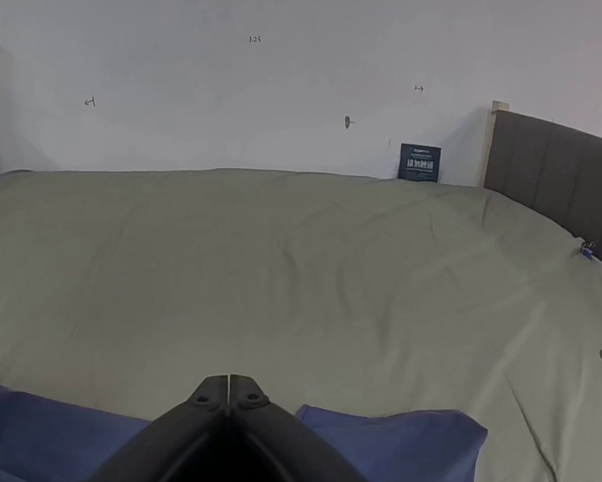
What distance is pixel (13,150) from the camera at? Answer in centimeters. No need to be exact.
105 cm.
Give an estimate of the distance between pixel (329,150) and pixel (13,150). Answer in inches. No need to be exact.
54 in.
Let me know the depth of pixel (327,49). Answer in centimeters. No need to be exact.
105 cm.
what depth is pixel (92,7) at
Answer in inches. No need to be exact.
34 in.
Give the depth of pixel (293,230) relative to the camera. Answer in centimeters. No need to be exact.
69 cm.
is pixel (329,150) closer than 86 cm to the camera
No.
